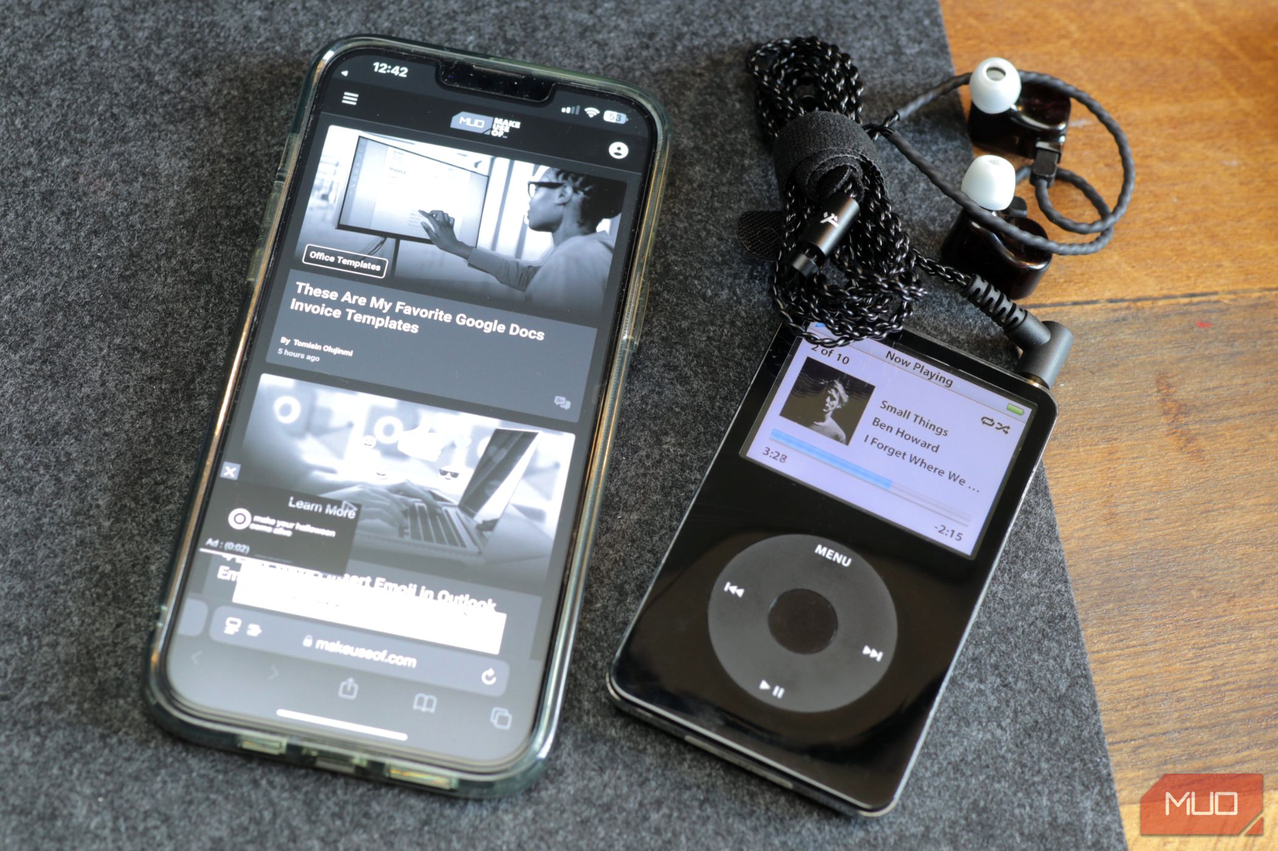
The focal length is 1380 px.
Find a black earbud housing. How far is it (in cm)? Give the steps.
Position in the image: (997, 252)
Endpoints: (947, 235), (1045, 270)
Size in pixels = √((1045 − 947)² + (270 − 235)²) = 104 px
Actual size ≈ 2.4 cm
Distance = focal length × actual size / size in pixels = 1380 × 2.4 / 104 = 31.8 cm
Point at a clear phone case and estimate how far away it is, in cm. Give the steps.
Position in the image: (591, 496)
Endpoints: (340, 767), (504, 61)
Size in pixels = √((504 − 340)² + (767 − 61)²) = 725 px
Actual size ≈ 14.8 cm
Distance = focal length × actual size / size in pixels = 1380 × 14.8 / 725 = 28.2 cm
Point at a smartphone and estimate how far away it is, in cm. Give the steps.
Position in the image: (417, 421)
Endpoints: (330, 763), (504, 62)
Size in pixels = √((504 − 330)² + (763 − 62)²) = 722 px
Actual size ≈ 15.3 cm
Distance = focal length × actual size / size in pixels = 1380 × 15.3 / 722 = 29.2 cm
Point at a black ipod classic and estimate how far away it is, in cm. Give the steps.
Position in the image: (835, 564)
Endpoints: (727, 759), (953, 349)
Size in pixels = √((953 − 727)² + (759 − 349)²) = 468 px
Actual size ≈ 9.9 cm
Distance = focal length × actual size / size in pixels = 1380 × 9.9 / 468 = 29.2 cm
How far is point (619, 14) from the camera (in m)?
0.345
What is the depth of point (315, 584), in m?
0.282
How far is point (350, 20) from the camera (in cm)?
33.9
